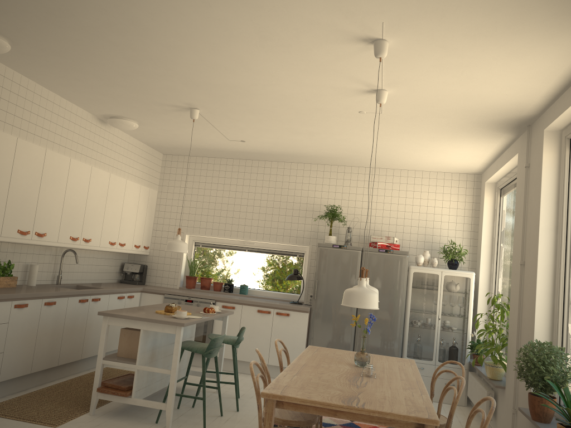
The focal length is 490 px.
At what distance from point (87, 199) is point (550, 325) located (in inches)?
190

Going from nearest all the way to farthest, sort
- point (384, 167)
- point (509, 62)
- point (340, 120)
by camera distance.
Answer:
point (509, 62), point (340, 120), point (384, 167)

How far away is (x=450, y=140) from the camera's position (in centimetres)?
517

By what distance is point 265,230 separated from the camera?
7.03 metres

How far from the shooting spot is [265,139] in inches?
234

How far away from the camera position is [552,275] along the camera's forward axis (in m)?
3.91

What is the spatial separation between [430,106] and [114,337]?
14.9ft

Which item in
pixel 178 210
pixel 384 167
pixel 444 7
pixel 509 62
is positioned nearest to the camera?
pixel 444 7

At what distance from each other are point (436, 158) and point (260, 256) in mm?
2806

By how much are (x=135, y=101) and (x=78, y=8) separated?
1.86 metres

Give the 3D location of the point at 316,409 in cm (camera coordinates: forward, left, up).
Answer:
(263, -16, -106)

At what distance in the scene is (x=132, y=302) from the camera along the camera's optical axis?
645 centimetres

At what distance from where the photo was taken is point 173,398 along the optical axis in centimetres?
406

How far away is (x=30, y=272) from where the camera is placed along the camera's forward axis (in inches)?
205

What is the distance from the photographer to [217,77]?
409 cm

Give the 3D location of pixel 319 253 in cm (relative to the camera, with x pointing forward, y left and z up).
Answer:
(633, -43, -56)

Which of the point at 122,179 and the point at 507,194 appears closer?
the point at 507,194

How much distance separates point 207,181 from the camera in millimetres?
7292

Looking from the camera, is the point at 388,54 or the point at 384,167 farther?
the point at 384,167

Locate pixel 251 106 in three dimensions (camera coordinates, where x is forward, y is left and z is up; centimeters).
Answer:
(474, 33, 100)

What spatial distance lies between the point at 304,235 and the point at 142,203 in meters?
2.33

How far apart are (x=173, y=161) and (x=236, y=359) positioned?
344 cm

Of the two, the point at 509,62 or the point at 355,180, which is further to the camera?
the point at 355,180
